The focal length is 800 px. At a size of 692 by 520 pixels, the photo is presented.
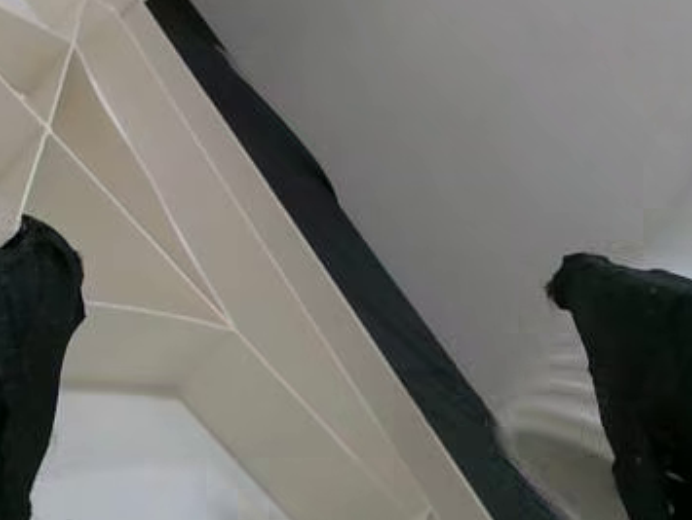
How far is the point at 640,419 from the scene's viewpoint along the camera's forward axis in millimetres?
88

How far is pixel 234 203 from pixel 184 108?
0.10 m

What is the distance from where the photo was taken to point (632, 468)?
0.09 m

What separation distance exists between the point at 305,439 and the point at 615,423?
0.722 ft

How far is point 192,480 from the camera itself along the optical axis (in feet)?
0.85

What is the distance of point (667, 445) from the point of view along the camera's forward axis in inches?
3.30

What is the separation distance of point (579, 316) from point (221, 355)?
207 mm

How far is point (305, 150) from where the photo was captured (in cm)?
79.7

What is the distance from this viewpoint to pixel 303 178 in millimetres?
738

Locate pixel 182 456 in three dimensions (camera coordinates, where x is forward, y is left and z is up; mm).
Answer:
(266, 55, -65)

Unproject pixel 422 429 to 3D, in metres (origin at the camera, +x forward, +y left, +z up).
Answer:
(0.342, -0.031, -0.070)

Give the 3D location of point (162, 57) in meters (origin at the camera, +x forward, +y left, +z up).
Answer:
(0.473, 0.114, 0.125)

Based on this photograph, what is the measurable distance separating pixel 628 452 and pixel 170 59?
0.43 meters

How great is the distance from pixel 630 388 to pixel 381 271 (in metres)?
0.64

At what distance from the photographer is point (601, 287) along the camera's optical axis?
0.10 m

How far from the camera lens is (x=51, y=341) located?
0.09 metres

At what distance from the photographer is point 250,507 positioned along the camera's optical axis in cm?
28.0
